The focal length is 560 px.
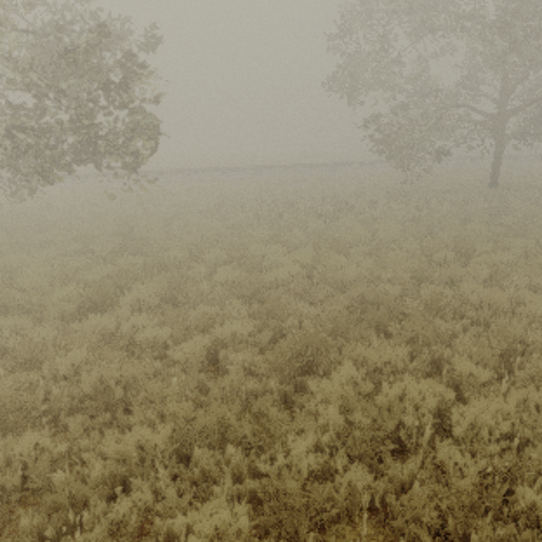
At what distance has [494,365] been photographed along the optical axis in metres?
7.01

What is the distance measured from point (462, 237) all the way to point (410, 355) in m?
8.36

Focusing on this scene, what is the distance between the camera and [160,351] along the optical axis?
8.35 meters

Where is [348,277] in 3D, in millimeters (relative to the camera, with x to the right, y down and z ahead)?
(1612, 140, 11309)

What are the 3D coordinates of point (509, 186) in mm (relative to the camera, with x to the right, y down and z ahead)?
(10704, -3735, 24190)

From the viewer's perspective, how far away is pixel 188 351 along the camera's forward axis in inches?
298

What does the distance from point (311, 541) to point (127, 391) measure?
3348 mm

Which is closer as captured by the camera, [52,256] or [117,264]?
[117,264]

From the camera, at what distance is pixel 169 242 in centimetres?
1485

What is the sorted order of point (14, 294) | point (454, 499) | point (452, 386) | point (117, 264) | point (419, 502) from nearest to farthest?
point (454, 499)
point (419, 502)
point (452, 386)
point (14, 294)
point (117, 264)

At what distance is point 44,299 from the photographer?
10.8m

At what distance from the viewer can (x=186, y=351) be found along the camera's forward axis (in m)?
7.53

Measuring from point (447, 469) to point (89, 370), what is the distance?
15.2ft

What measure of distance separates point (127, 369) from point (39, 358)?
1892 millimetres

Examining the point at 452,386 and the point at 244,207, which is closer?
the point at 452,386

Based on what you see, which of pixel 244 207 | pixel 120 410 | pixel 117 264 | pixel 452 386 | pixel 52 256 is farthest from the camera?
pixel 244 207

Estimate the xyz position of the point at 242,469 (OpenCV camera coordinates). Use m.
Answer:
(-0.26, 1.94, 5.38)

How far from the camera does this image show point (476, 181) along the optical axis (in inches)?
1172

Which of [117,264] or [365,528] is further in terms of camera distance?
[117,264]

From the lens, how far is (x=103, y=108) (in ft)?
45.7

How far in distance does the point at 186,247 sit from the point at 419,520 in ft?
33.9
